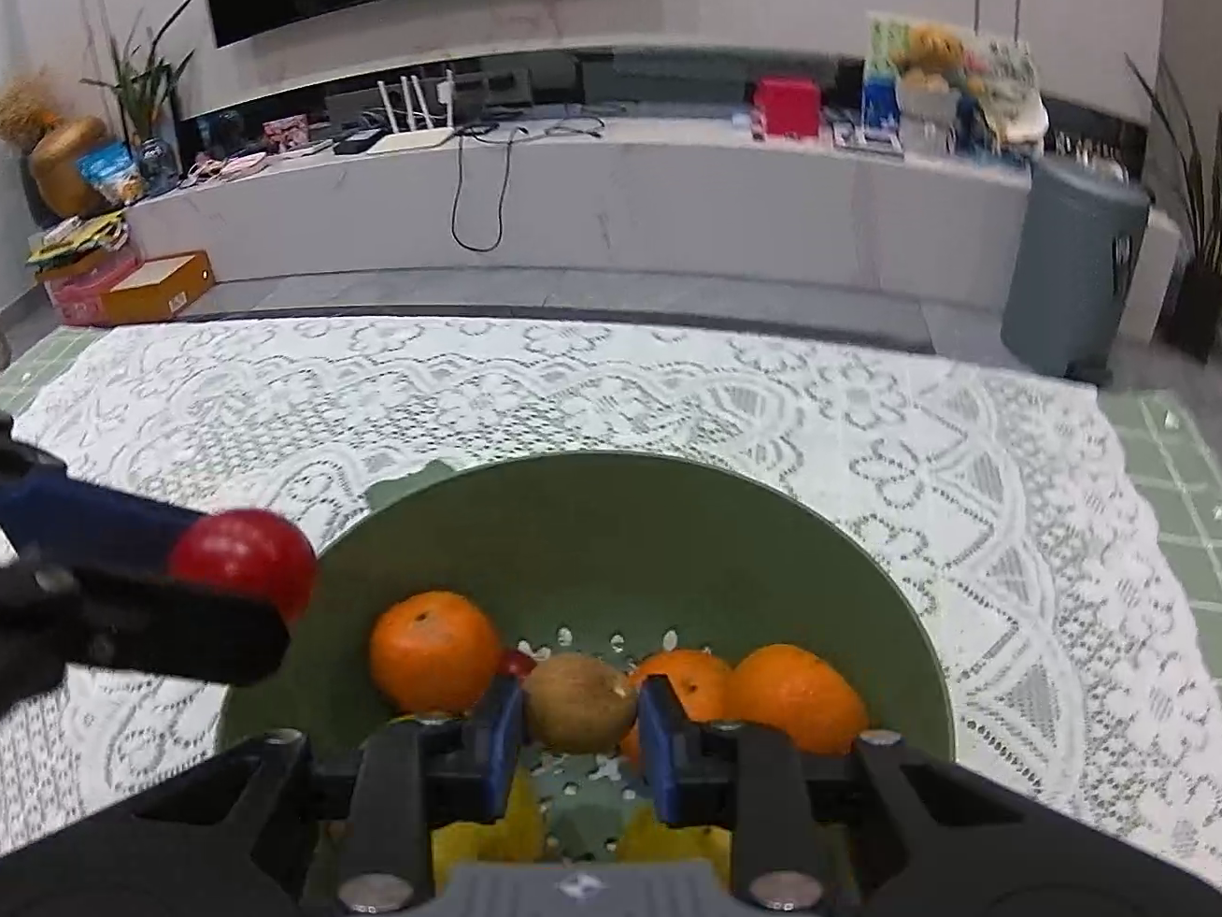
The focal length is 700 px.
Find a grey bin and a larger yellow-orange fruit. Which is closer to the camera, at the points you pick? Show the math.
Grey bin: pixel (1084, 222), depth ≈ 91.4 cm
Larger yellow-orange fruit: pixel (434, 652), depth ≈ 21.3 cm
Compare the depths: 21.3 < 91.4
Closer to the camera: larger yellow-orange fruit
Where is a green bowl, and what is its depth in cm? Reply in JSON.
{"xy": [611, 555], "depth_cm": 25.8}
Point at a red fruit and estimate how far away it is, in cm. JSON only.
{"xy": [263, 555], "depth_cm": 12.5}
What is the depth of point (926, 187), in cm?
117.9
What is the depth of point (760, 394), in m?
0.40
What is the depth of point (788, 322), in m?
1.31
